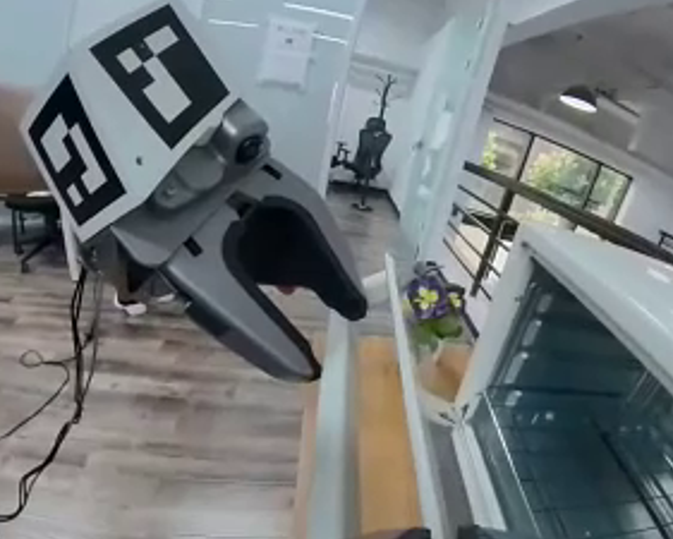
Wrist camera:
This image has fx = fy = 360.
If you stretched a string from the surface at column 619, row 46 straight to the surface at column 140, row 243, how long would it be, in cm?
533.2
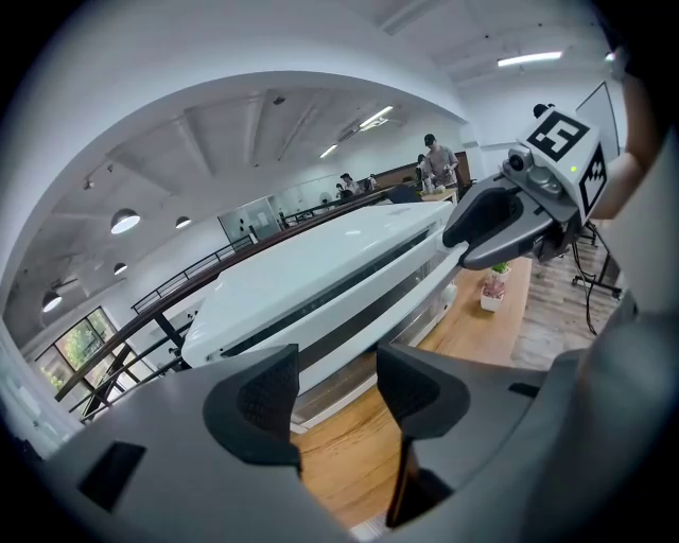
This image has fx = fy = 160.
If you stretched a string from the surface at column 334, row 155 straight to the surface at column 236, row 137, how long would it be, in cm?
353.4
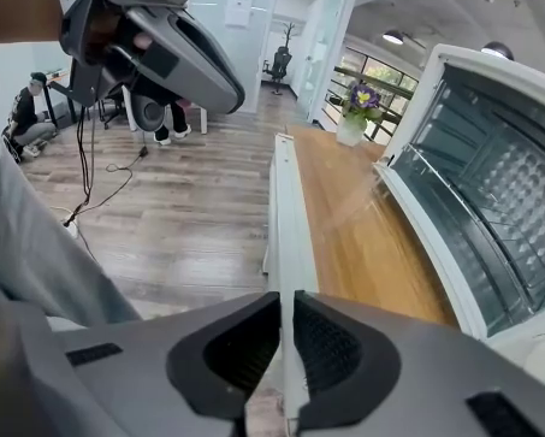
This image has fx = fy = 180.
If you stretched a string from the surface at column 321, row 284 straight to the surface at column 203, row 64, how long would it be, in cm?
20.7
